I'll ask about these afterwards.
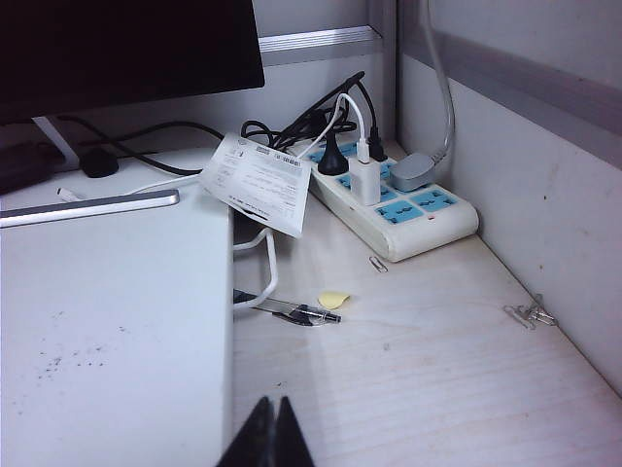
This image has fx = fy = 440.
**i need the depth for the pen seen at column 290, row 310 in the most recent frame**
about 0.385 m

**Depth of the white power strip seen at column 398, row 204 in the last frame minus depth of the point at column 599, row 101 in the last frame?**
about 0.183 m

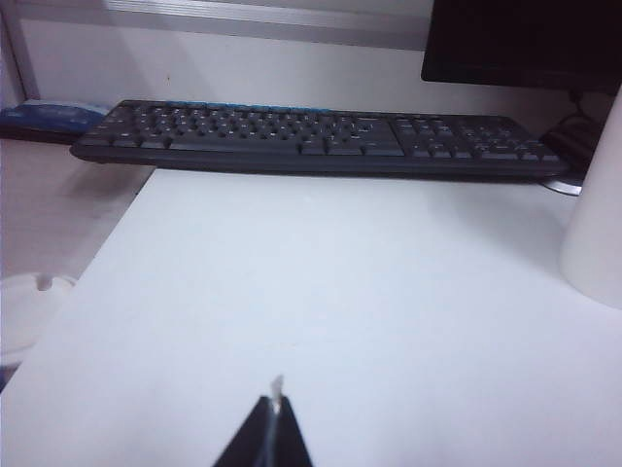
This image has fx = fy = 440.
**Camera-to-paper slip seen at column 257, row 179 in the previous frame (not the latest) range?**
about 0.432 m

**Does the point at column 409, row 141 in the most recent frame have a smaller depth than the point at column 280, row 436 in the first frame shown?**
no

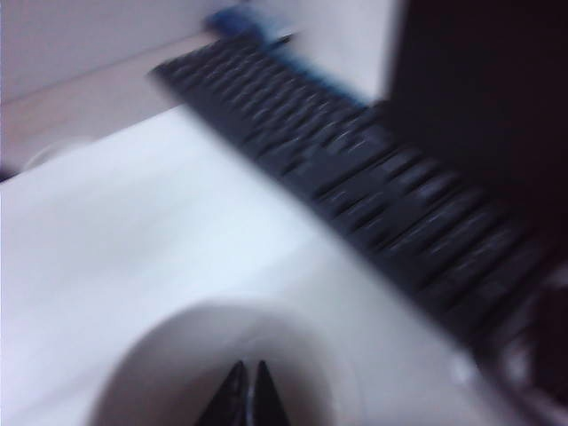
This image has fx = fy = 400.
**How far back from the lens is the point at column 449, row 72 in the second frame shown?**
about 0.397 m

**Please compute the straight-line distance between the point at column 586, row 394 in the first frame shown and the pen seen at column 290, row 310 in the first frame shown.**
about 0.224 m

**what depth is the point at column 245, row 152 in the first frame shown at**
about 0.481 m

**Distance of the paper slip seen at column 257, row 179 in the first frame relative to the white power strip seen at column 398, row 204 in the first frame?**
about 0.146 m

